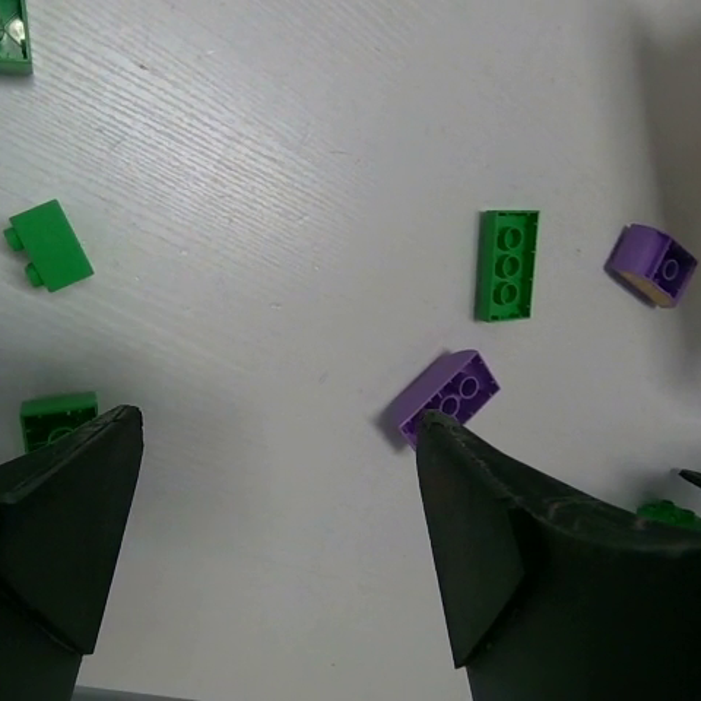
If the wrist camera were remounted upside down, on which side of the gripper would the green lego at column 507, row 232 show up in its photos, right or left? left
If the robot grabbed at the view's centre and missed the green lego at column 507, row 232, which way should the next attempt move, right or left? right
